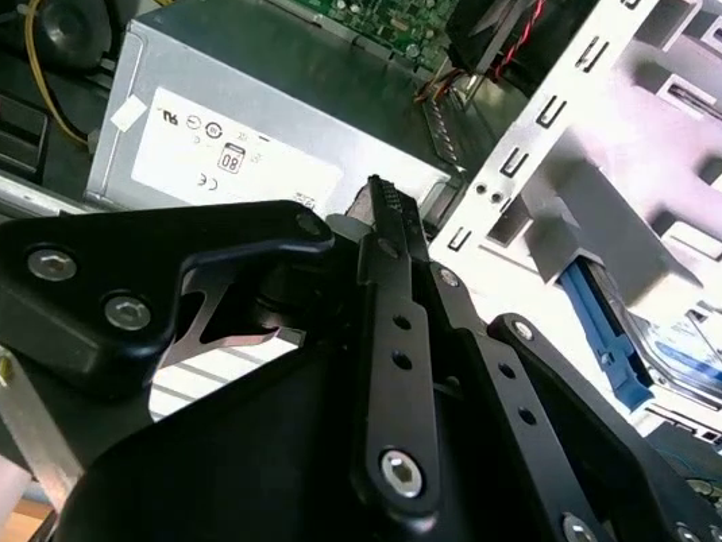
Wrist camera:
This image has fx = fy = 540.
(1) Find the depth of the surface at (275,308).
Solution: 11.2 cm
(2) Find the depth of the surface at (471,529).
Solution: 7.3 cm
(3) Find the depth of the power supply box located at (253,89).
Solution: 19.6 cm
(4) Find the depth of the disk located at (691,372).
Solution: 31.1 cm
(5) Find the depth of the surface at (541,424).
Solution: 8.8 cm
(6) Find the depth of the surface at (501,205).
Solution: 20.7 cm
